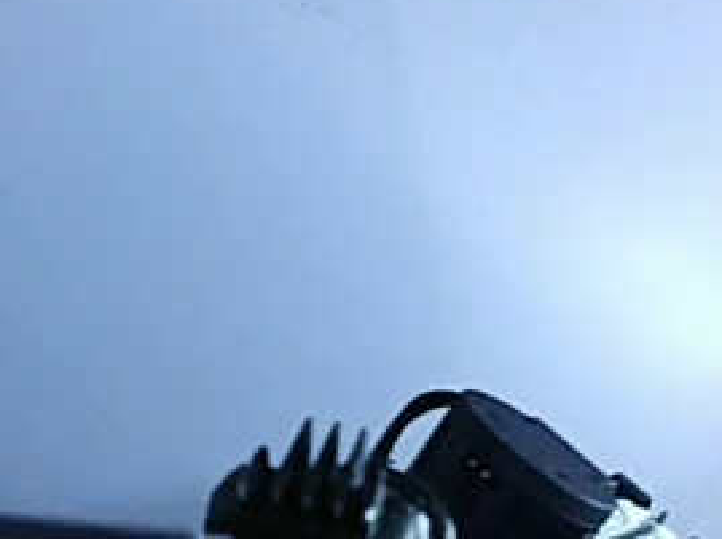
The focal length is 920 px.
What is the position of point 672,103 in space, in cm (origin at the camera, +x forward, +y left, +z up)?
(83.7, -29.5, 16.3)

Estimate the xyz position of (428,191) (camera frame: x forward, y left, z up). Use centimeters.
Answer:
(81.6, -5.9, 6.9)

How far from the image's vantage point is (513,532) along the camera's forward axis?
242mm

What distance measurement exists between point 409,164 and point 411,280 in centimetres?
10.3

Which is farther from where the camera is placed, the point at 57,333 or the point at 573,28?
the point at 573,28

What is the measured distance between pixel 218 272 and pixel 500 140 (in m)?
0.278

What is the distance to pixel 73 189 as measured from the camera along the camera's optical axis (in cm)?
80.0

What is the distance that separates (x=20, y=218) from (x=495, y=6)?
0.475 meters

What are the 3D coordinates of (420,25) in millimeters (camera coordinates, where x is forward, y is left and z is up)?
(830, -56, 225)

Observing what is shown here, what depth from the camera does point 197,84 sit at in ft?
2.671

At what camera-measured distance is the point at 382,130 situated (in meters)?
0.819

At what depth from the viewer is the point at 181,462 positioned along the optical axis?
0.782 m

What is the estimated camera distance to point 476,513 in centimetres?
24.4

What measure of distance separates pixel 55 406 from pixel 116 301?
10.9 cm

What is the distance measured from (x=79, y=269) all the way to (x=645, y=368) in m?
0.518

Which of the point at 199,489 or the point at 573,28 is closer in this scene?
the point at 199,489

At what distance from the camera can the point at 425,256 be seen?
81.1cm

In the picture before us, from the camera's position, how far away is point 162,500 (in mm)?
778

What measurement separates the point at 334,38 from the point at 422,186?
15.7 centimetres

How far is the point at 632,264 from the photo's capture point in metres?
0.821
